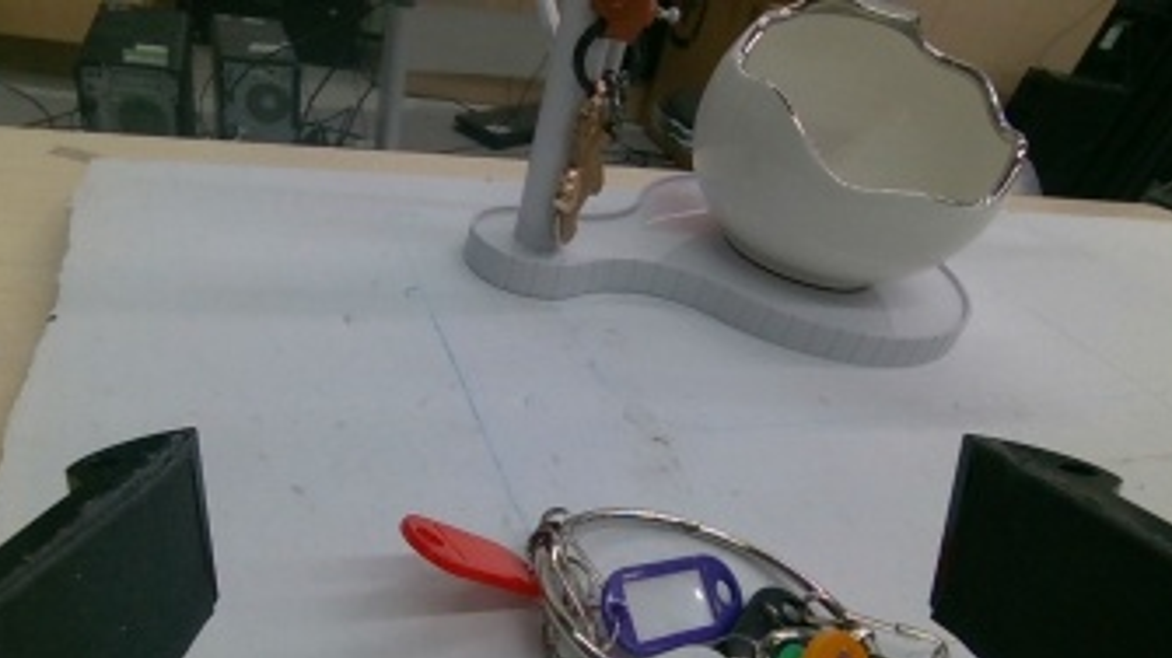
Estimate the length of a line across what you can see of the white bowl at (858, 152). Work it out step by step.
Actual size ≈ 12.5 cm
Edges: (731, 53), (961, 247)
Apparent size = sqrt((961 - 731)^2 + (247 - 53)^2) = 301 px
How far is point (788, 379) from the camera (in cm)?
30.9
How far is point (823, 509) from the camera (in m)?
0.251
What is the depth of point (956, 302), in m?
0.369
